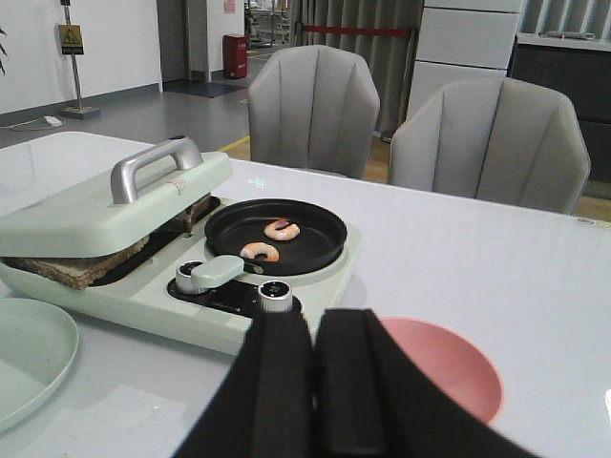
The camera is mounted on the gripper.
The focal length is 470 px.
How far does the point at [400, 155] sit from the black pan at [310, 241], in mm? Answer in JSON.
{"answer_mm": 770}
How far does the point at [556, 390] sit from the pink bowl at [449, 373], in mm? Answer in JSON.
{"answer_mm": 111}
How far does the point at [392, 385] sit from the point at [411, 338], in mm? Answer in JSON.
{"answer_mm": 371}
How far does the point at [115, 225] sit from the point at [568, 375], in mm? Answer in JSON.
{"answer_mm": 453}
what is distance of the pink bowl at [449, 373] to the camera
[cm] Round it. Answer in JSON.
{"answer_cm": 42}
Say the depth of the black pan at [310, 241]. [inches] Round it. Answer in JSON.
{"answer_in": 22}
